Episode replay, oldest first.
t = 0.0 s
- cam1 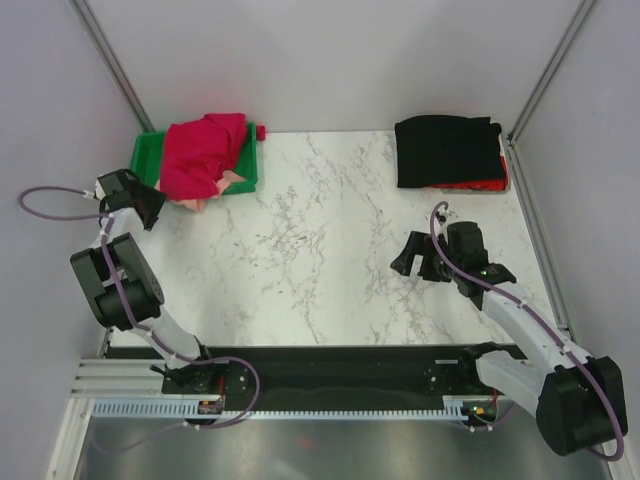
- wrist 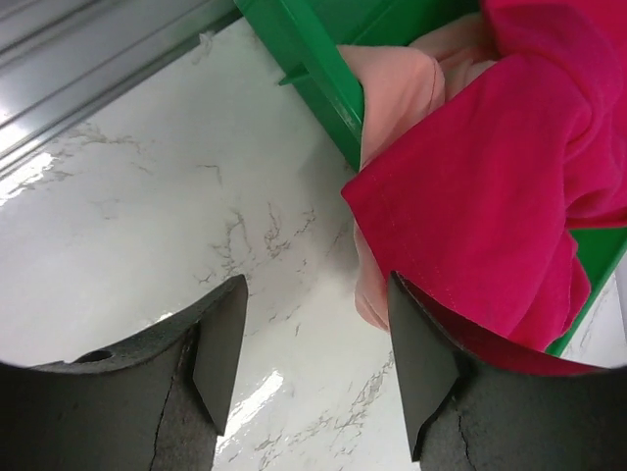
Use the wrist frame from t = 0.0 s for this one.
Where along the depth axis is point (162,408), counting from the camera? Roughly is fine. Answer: ~7 centimeters.
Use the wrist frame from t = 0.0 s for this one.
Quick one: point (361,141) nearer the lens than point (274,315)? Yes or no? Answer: Yes.
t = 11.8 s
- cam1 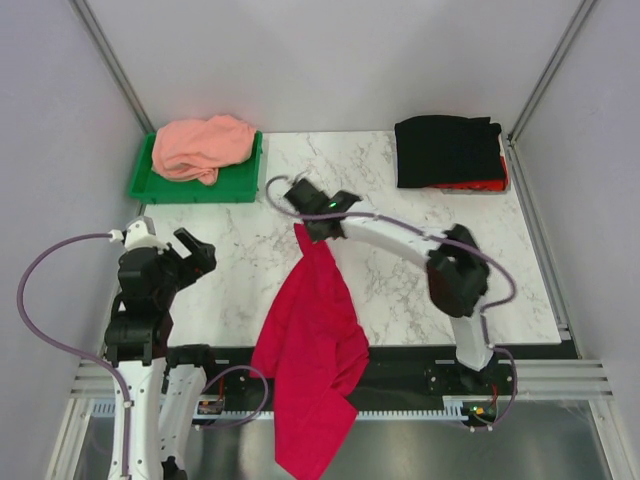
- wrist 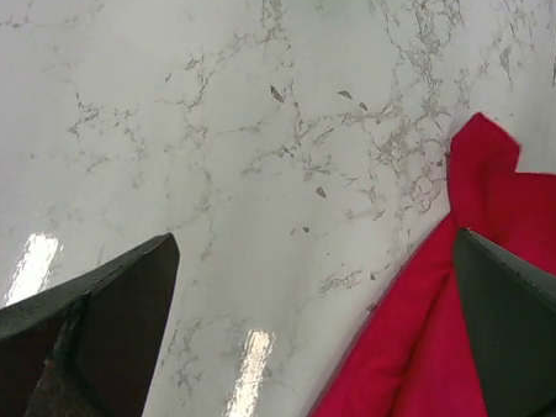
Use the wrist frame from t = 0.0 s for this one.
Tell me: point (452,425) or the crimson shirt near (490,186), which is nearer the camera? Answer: Point (452,425).
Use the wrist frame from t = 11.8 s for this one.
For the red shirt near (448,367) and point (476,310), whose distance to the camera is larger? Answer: The red shirt near (448,367).
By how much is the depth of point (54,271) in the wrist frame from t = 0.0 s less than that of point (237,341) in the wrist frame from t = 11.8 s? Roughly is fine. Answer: 18 centimeters.
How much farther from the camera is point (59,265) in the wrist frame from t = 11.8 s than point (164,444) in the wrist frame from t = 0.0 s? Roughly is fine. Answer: 25 centimeters.
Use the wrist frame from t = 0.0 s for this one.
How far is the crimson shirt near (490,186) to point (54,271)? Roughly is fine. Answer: ~20 centimeters.
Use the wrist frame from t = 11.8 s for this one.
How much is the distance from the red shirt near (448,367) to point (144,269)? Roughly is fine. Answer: ~33 centimeters.
